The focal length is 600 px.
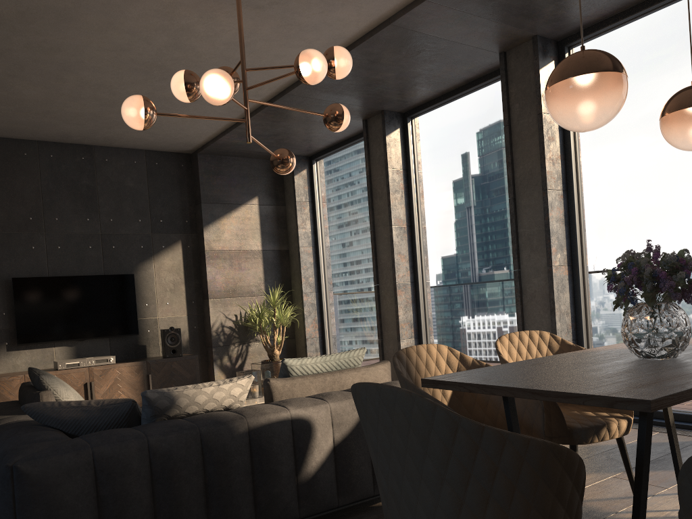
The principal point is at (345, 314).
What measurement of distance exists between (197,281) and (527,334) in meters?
5.41

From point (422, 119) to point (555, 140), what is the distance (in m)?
1.80

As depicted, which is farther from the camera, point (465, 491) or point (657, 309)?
point (657, 309)

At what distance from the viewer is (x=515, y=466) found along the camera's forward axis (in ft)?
4.40

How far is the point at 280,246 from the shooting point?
802cm

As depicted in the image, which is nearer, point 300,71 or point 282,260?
point 300,71

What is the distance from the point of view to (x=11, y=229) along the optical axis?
251 inches

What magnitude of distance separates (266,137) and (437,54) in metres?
2.62

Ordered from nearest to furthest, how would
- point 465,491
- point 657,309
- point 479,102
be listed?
point 465,491, point 657,309, point 479,102

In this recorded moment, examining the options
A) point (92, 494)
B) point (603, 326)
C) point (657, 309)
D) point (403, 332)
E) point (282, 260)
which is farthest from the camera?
point (282, 260)

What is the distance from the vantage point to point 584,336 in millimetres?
4795

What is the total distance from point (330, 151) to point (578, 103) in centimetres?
599

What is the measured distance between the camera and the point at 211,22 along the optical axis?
13.7 ft

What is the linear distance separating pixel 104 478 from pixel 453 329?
433 cm

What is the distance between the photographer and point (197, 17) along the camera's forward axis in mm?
4088

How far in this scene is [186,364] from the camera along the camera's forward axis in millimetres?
6897

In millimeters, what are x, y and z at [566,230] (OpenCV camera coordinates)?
(1770, -669, 4788)

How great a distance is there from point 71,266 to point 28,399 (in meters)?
3.89

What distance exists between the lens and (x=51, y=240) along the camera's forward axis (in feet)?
21.6

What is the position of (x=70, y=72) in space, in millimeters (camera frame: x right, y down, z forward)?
(-2231, -1957, 4834)

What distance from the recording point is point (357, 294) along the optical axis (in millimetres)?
7331

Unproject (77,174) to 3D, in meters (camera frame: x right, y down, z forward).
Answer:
(-3.05, -1.59, 6.77)

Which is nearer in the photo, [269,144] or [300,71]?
[300,71]
